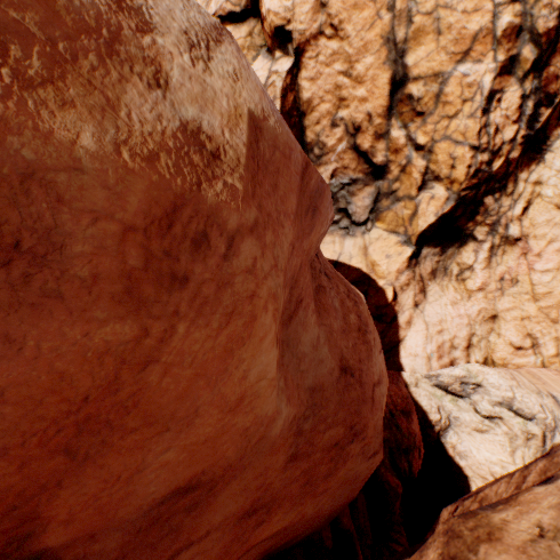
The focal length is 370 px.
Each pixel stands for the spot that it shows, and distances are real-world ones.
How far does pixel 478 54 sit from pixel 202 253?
19.7 metres

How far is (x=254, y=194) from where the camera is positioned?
2.62 meters

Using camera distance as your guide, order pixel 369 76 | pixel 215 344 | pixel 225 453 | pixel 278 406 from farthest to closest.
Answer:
pixel 369 76, pixel 278 406, pixel 225 453, pixel 215 344

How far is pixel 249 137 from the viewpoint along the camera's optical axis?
8.71 feet

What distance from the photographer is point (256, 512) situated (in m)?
4.26

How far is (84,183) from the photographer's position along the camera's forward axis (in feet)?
5.13

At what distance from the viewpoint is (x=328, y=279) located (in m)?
6.47

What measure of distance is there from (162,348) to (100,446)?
2.37 ft

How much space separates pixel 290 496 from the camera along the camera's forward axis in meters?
4.74

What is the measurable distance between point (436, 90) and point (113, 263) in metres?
20.0

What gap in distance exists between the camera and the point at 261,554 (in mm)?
5239

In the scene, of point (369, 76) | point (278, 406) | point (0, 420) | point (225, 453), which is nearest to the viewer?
point (0, 420)

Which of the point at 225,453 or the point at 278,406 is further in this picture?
the point at 278,406

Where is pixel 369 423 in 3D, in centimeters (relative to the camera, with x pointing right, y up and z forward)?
(143, -230, 581)

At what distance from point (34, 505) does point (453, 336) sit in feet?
68.7

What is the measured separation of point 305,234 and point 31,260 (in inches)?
121

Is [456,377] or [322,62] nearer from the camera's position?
[456,377]

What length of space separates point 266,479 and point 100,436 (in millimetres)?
2667

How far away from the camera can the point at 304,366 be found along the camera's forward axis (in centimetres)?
458

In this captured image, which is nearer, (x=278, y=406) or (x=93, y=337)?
(x=93, y=337)

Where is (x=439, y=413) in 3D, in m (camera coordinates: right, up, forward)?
(7.75, -6.49, 17.68)

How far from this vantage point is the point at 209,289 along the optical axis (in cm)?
224

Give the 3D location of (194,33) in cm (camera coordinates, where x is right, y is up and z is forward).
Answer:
(-57, 165, 248)
